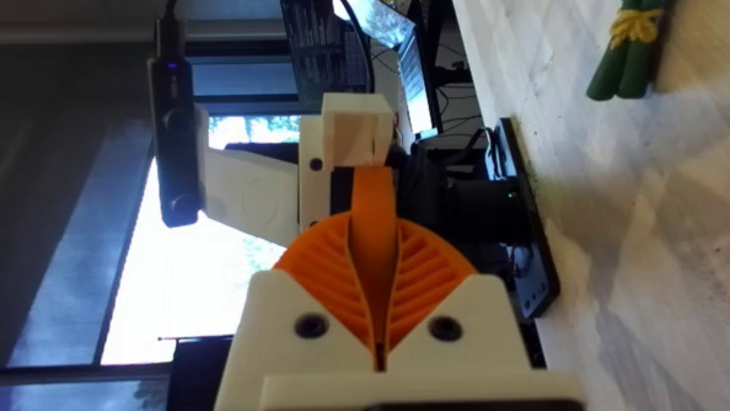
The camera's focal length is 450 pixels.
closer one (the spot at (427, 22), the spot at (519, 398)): The spot at (519, 398).
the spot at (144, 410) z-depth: 225.4 centimetres.
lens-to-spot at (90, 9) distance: 327.6 centimetres.
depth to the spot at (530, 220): 40.2 centimetres.
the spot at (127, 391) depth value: 229.0 centimetres.
